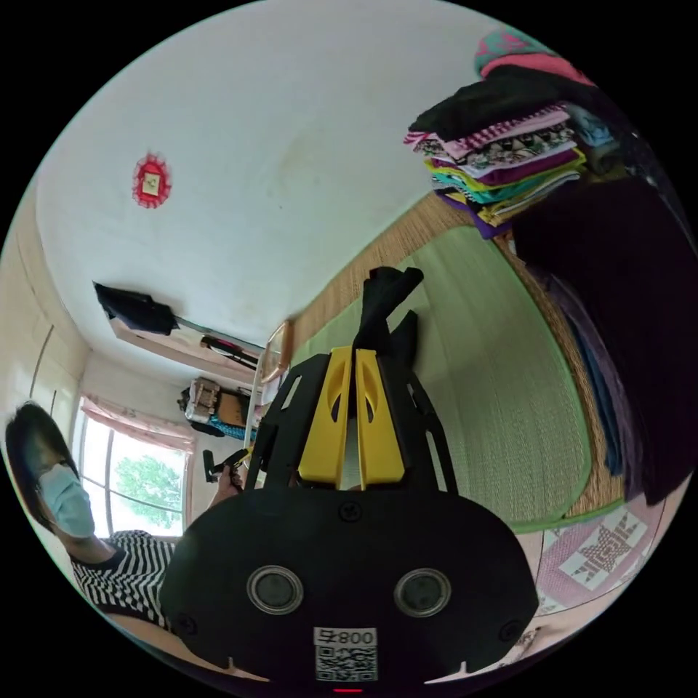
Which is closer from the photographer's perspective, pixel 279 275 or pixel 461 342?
pixel 461 342

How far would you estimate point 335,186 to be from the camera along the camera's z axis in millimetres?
732

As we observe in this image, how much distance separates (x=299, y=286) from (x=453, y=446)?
1.261 m

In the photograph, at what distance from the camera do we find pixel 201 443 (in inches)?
124.79

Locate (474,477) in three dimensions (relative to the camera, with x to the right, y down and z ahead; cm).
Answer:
(26.1, 26.1, 35.0)

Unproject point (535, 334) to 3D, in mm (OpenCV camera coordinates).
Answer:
(396, -48, 338)

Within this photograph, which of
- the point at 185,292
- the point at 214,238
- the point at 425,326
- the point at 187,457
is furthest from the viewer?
the point at 187,457

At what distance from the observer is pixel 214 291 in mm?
1279

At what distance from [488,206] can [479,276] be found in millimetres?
195

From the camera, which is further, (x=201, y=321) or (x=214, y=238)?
(x=201, y=321)

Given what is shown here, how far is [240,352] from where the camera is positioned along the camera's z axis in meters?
1.948

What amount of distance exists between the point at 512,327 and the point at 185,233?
1.567 m

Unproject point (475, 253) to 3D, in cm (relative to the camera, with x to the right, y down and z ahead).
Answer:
(36.8, -30.8, 50.5)

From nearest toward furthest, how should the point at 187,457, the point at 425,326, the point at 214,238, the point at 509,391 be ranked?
the point at 509,391
the point at 425,326
the point at 214,238
the point at 187,457

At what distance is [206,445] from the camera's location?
3219 mm

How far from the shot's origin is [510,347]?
0.380 m

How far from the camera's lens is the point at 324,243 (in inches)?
40.07

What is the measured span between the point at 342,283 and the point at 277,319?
0.761 metres

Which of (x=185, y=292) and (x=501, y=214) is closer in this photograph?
(x=501, y=214)

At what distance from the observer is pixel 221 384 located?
302.2 cm

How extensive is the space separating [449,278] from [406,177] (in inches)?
22.42

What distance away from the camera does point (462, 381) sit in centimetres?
45.5

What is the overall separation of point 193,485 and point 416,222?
16.744ft
